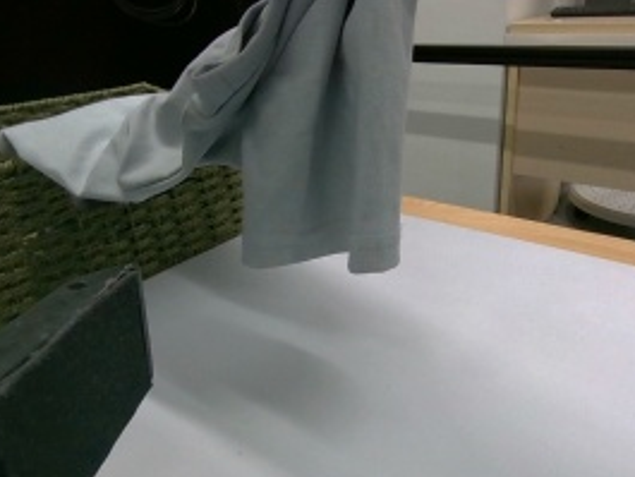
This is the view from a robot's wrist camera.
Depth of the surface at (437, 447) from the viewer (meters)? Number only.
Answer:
0.253
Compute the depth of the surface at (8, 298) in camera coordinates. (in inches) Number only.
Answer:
14.5
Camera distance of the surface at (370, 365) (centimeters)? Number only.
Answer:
31.6
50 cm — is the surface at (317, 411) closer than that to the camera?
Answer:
Yes.
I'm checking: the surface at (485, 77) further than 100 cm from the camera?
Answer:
Yes.
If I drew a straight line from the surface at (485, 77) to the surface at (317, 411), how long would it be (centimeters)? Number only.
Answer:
136.3
